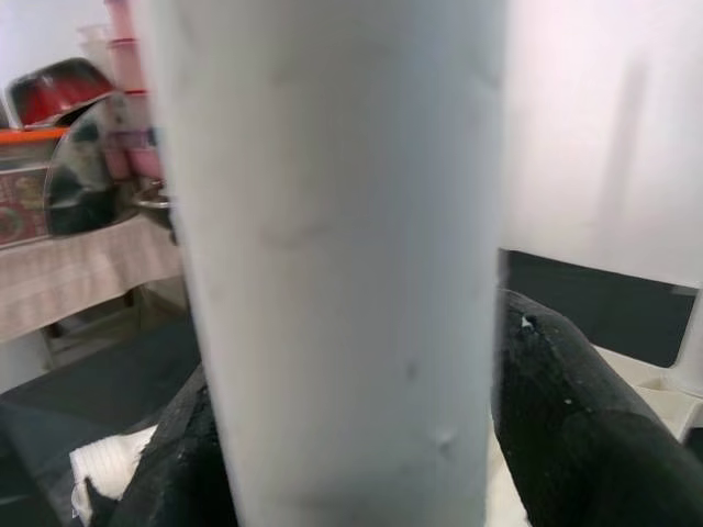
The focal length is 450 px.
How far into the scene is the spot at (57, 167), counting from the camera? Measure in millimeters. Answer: 1062 millimeters.
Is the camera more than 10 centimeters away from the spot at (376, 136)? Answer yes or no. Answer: No.
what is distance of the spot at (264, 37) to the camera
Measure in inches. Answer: 2.3 inches.
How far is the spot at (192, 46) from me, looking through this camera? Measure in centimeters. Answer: 6.2 centimeters.
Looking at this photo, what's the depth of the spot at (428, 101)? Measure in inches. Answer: 2.5 inches.
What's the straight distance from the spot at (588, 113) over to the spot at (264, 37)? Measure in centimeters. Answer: 85.3 centimeters.
